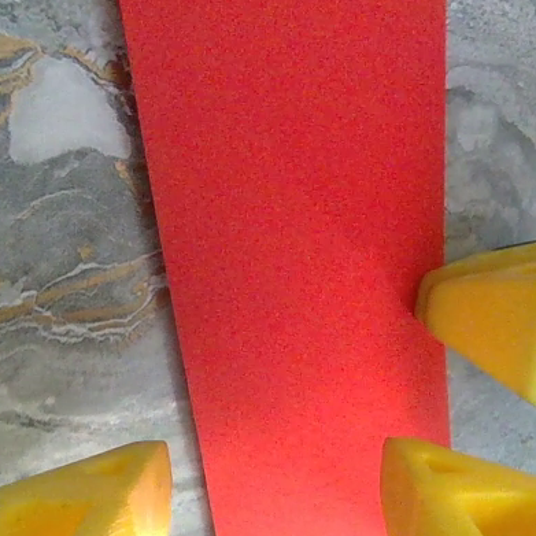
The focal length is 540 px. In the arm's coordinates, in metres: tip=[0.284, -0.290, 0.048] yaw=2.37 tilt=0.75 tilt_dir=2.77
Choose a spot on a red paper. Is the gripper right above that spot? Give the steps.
Red paper: pixel (288, 56)
Where the gripper would land: (174, 406)
Gap right in the image ≈ 0.031 m
Gap up in the image ≈ 0.076 m
Image right, in the arm's axes = (cos(yaw), sin(yaw)) = (cos(2.37), sin(2.37)) = (-0.717, 0.697)
Image up, in the arm's axes = (-sin(yaw), cos(yaw)) = (-0.697, -0.717)
Move = gap right × image right + gap up × image up = 0.031 × (-0.717, 0.697) + 0.076 × (-0.697, -0.717) = (-0.075, -0.033) m
Target = tip + move = (0.284, -0.290) + (-0.075, -0.033) = (0.209, -0.323) m
Length of the move = √((-0.075)² + (-0.033)²) = 0.082 m
Lined up (within 0.02 m)? 0.082 ≥ 0.02, so no
